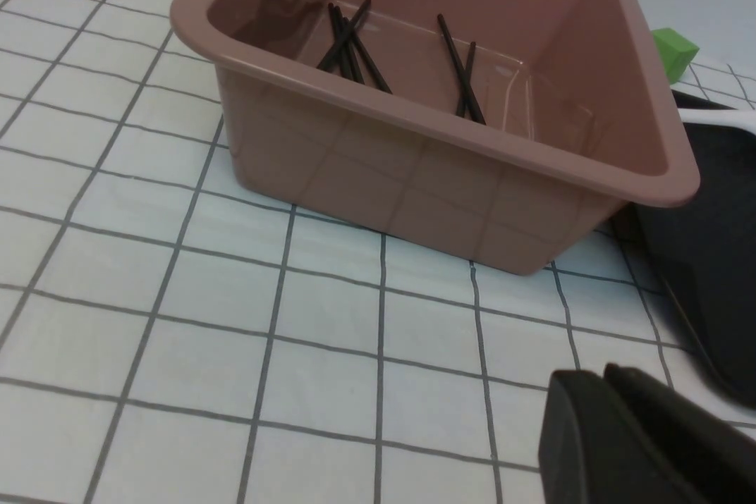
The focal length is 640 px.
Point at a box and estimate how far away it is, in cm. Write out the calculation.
Location: (433, 173)
Endpoints: (228, 135), (686, 135)
Apparent size = 686 - 228 = 458 px
Actual size ~ 20.9 cm
Depth = focal length * actual size / apparent size = 640 * 20.9 / 458 = 29.2 cm
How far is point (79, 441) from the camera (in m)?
0.216
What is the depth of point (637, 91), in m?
0.327
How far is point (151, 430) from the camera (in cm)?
22.5
